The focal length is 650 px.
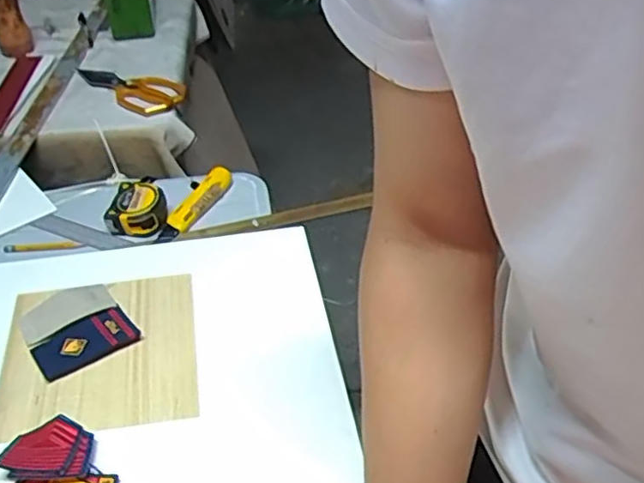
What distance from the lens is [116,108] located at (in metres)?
1.042

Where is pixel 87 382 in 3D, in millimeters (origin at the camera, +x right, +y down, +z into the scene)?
(-230, 138, 625)

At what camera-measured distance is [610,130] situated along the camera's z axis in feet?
0.754

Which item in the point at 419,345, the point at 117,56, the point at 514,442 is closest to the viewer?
the point at 419,345

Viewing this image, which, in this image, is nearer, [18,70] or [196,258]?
[196,258]

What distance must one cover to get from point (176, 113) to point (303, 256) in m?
0.423

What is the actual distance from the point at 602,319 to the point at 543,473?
186 millimetres

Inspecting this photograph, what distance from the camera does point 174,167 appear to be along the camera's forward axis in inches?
40.56

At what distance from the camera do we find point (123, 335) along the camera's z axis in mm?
663

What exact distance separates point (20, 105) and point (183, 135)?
0.886 feet

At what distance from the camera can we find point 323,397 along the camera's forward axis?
0.622 metres

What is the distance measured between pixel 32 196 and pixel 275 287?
1.299 ft

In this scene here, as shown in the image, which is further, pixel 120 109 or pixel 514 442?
pixel 120 109

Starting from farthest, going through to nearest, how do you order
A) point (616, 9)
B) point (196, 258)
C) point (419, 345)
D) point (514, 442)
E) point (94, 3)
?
point (94, 3) → point (196, 258) → point (514, 442) → point (419, 345) → point (616, 9)

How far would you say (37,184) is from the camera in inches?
36.03

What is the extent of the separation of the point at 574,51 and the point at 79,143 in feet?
2.963

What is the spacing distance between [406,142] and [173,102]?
780 mm

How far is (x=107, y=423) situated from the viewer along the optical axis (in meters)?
0.583

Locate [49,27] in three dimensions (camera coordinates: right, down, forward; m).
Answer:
(-0.542, -0.425, 1.286)

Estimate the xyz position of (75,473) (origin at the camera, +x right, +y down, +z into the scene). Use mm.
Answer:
(-207, 195, 532)

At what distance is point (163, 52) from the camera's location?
1.194 meters

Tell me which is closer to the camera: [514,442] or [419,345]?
[419,345]

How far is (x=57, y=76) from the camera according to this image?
3.710 feet
